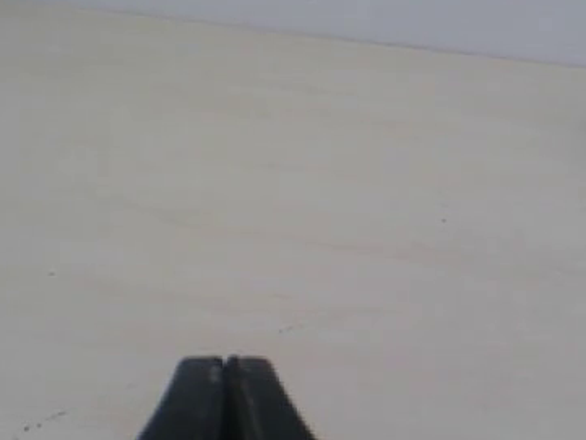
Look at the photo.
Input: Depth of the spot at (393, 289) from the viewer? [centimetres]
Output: 42.3 cm
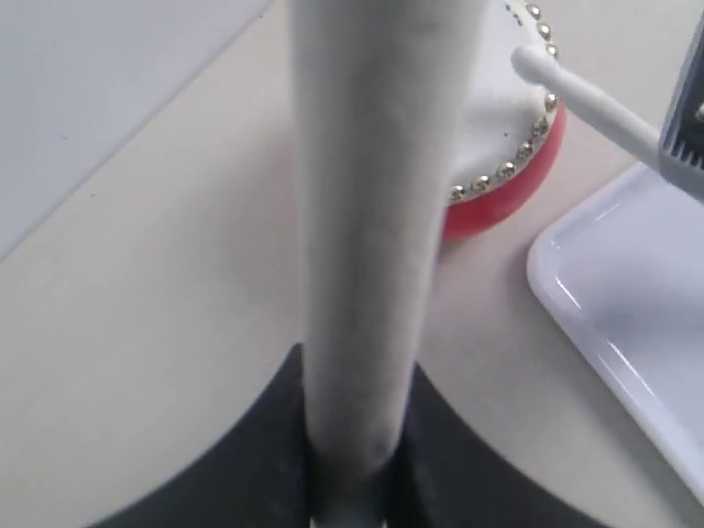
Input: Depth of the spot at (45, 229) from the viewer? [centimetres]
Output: 40.8 cm
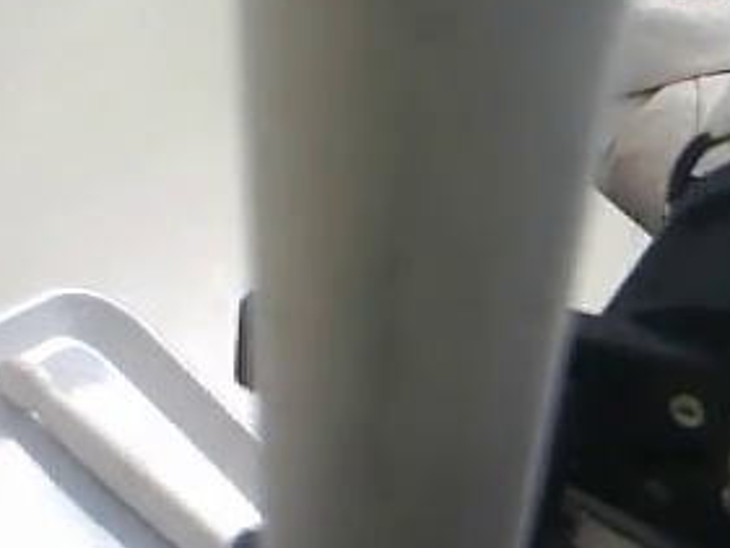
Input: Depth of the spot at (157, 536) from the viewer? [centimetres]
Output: 41.1 cm
